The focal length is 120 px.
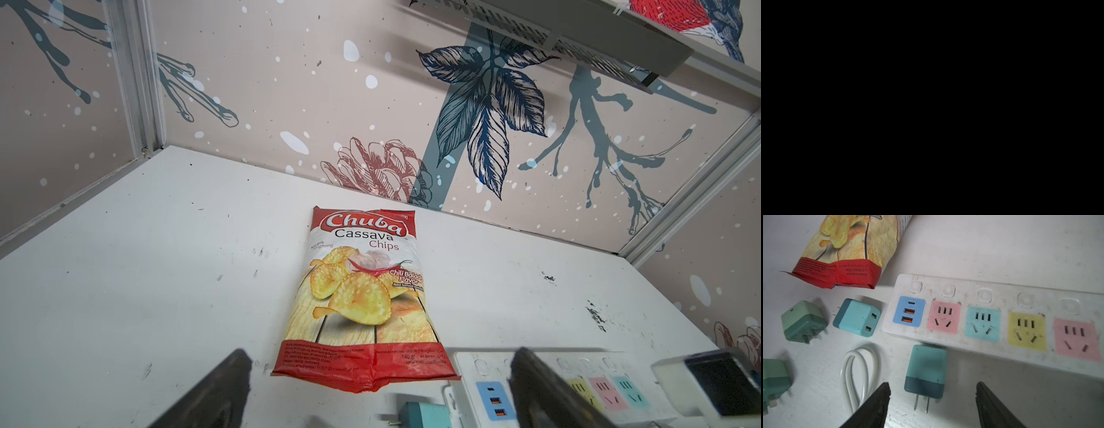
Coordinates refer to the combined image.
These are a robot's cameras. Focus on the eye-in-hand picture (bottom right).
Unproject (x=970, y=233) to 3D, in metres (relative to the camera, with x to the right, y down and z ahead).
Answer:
(0.065, -0.141, 0.208)

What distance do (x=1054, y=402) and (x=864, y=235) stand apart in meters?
0.285

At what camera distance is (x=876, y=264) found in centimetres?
15.3

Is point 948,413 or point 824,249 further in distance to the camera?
point 824,249

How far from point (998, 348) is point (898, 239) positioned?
0.197 m

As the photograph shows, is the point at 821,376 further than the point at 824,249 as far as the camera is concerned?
No

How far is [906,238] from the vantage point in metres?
0.225

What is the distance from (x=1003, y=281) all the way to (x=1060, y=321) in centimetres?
7.9

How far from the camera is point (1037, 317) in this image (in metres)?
0.124

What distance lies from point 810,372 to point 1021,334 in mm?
274

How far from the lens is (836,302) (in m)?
0.202

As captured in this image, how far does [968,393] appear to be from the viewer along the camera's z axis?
0.137 m

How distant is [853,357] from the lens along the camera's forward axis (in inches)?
6.51

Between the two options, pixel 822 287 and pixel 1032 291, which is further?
pixel 822 287

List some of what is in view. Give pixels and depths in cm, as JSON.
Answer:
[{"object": "teal plug", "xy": [926, 368], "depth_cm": 12.6}]

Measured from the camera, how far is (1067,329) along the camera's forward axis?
117 mm

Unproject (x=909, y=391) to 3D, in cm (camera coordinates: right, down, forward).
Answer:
(-2.4, 6.8, 12.2)

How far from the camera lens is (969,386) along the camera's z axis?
139 mm
